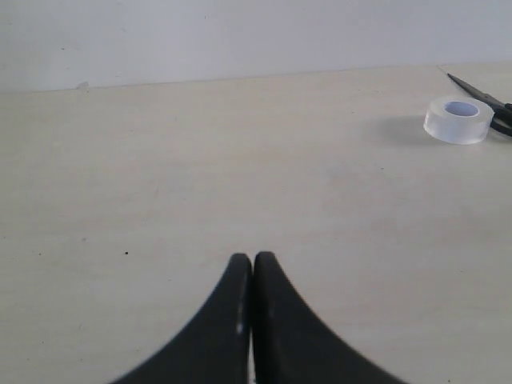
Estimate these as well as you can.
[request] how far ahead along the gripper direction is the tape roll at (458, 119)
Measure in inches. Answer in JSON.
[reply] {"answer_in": 14.2}
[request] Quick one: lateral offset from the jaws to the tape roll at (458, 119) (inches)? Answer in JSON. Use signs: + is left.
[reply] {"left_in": -9.7}
